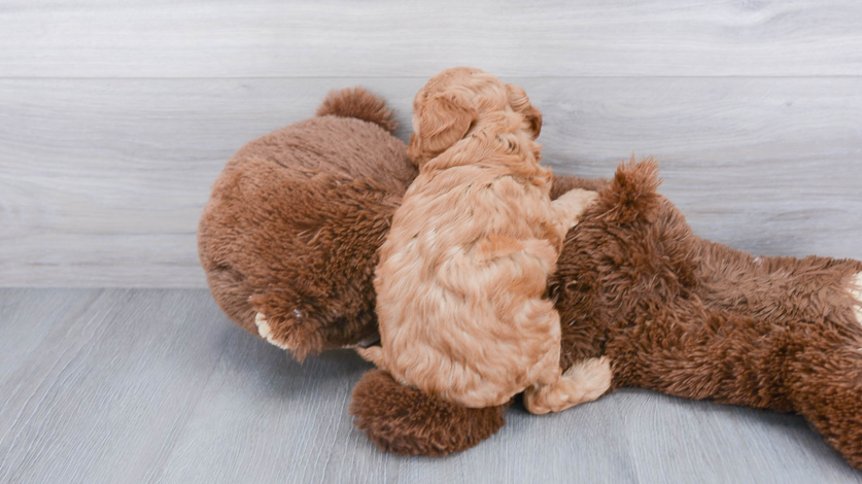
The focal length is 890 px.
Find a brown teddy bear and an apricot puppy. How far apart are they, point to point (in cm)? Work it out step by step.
Brown teddy bear: pixel (600, 296), depth ≈ 73.9 cm
Apricot puppy: pixel (479, 256), depth ≈ 64.9 cm
Difference across the image ≈ 10.6 cm
Depth difference = 73.9 - 64.9 = 9.0 cm
Straight-line distance = √(difference across the image² + depth difference²) = √(10.6² + 9.0²) = 13.9 cm
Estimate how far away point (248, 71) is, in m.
0.839
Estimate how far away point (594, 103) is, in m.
0.835
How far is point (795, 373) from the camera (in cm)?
69.1
